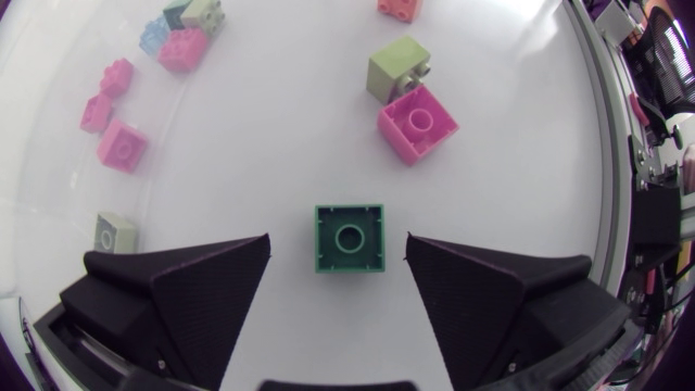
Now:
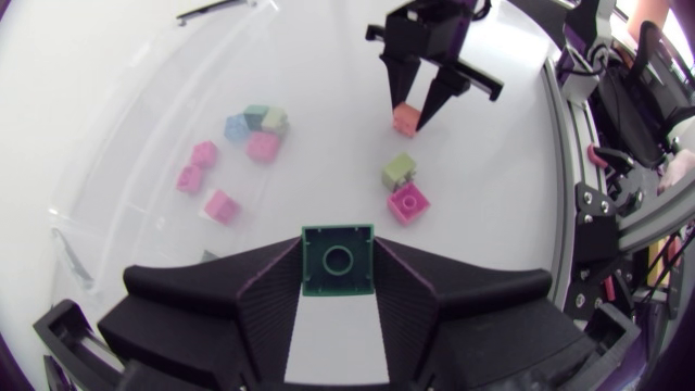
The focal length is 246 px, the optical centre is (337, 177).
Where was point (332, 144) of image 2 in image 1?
[286, 36]
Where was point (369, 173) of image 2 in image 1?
[345, 73]
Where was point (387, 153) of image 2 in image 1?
[374, 47]
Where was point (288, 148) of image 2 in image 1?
[219, 47]
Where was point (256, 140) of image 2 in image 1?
[173, 40]
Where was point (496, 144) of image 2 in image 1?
[528, 61]
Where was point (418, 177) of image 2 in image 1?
[427, 82]
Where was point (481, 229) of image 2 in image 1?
[523, 177]
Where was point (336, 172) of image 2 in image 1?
[288, 73]
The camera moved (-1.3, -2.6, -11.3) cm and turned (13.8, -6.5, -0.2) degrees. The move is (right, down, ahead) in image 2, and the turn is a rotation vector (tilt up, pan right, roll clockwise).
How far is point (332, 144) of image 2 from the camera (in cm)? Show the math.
Match in image 1: (286, 36)
Lens distortion: too large to triangulate
Depth ≈ 30.1 cm
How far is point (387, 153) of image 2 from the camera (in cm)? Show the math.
Match in image 1: (374, 47)
Lens distortion: too large to triangulate
Depth ≈ 28.5 cm
